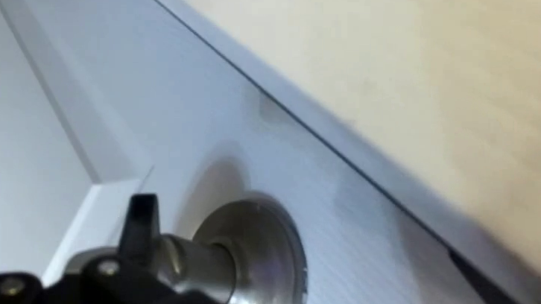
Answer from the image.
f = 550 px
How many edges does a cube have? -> 12 edges
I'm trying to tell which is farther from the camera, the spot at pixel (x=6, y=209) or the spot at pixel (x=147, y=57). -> The spot at pixel (x=6, y=209) is the more distant one.
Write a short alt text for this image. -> A tilted close-up of a metal door handle on a white door, with dark gripper parts at the lower left.
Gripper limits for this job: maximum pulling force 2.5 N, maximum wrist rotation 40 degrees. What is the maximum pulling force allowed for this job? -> 2.5 N
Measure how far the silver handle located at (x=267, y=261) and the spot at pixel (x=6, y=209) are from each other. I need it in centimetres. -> They're about 30.1 cm apart.
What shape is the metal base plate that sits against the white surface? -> The base plate is round, like a disc.
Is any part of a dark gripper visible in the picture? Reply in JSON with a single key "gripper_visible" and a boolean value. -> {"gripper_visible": true}
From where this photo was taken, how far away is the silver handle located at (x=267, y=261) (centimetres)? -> The silver handle located at (x=267, y=261) sits about 20.9 cm away.
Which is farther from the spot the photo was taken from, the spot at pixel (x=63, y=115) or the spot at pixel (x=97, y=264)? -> The spot at pixel (x=63, y=115) is further away.
